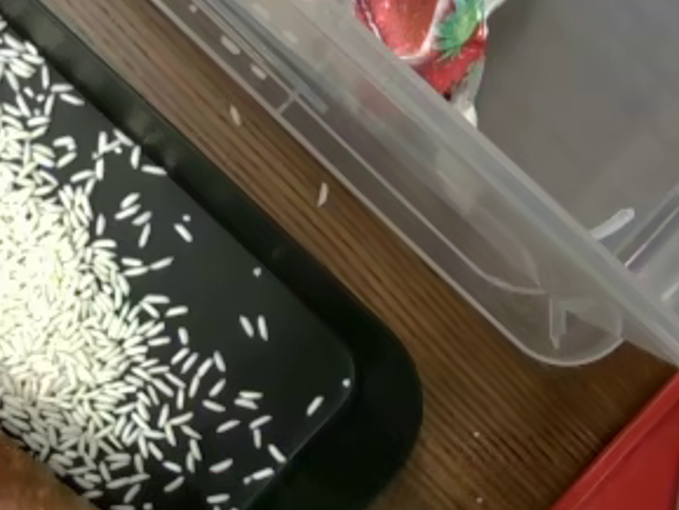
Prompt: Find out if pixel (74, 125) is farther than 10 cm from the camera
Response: Yes.

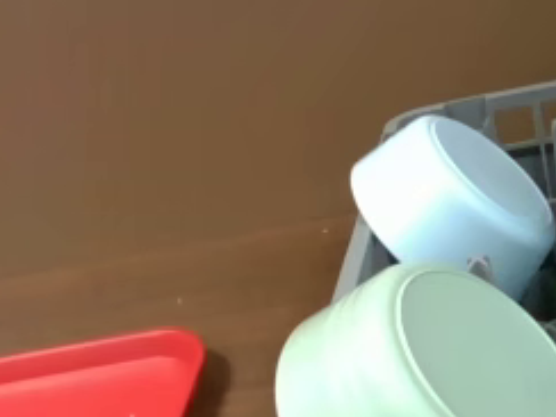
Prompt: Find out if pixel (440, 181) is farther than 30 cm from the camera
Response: Yes.

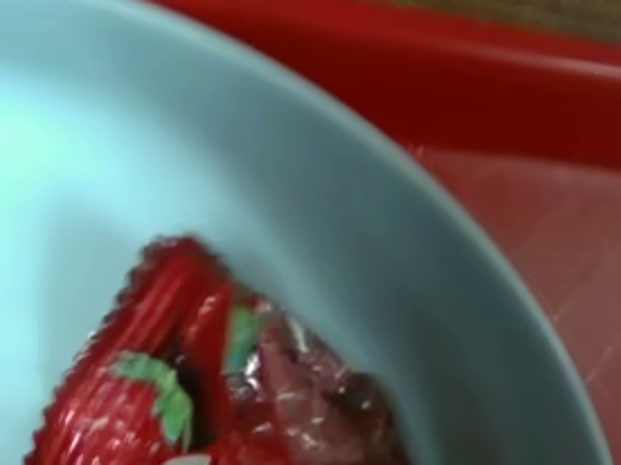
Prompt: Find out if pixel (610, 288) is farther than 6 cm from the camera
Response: Yes.

